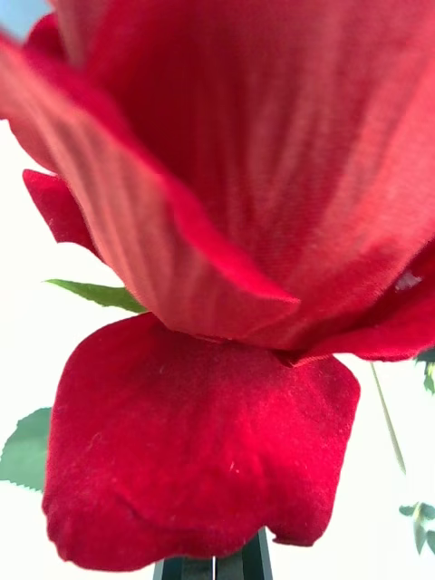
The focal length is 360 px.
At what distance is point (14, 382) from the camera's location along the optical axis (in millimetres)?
336

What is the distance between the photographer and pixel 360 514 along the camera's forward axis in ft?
1.76

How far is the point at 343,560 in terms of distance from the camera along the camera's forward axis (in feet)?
1.60

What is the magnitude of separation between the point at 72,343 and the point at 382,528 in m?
0.56

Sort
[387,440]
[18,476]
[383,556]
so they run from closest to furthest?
[18,476] < [383,556] < [387,440]

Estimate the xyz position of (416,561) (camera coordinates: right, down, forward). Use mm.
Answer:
(327, 443, 574)

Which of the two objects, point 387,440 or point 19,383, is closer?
point 19,383

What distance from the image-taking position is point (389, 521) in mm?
569

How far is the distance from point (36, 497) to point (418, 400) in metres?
0.73

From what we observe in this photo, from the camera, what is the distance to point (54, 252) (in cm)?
40.5

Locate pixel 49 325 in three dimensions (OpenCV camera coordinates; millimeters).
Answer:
(-175, 38, 373)

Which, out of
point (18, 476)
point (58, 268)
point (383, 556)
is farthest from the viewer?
point (383, 556)

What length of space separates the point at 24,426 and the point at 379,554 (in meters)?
0.54

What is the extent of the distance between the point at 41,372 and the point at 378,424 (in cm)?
57.5

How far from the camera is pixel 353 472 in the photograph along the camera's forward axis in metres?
0.56

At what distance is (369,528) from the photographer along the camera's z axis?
1.764 ft

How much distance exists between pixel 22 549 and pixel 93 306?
0.23m

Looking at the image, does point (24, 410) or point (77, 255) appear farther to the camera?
point (77, 255)

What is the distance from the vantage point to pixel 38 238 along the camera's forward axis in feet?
1.31

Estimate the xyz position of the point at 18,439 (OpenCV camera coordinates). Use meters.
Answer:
(-0.178, 0.136, 0.318)

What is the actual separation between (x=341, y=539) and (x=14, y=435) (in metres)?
0.46

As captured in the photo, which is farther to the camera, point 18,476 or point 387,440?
point 387,440

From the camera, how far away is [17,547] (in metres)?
0.29
